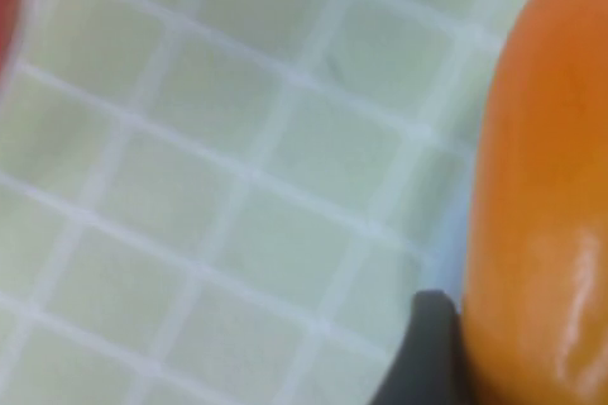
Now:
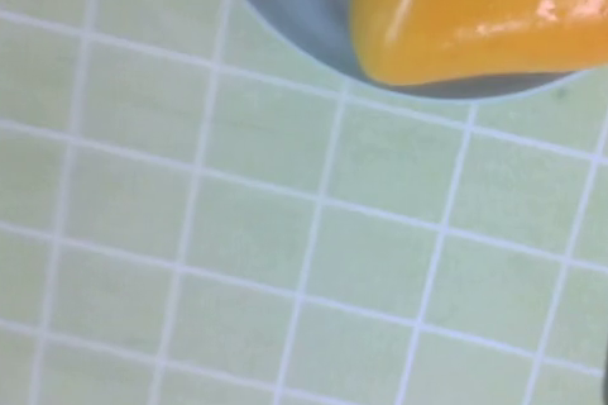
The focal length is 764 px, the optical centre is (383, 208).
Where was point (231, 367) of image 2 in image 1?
out of view
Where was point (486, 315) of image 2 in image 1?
out of view
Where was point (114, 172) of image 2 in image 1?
out of view
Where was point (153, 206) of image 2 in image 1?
out of view
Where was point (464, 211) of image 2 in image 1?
out of view
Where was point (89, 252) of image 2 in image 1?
out of view
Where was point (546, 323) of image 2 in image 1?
out of view
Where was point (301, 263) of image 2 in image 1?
out of view
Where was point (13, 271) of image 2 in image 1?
out of view
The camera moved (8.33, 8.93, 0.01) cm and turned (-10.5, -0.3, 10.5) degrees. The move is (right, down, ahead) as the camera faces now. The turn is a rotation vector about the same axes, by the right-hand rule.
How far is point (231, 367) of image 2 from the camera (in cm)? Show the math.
In image 1: out of view, so can't triangulate
Estimated depth ≈ 31.1 cm
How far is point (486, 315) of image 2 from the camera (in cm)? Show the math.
In image 1: out of view, so can't triangulate
Estimated depth ≈ 30.5 cm
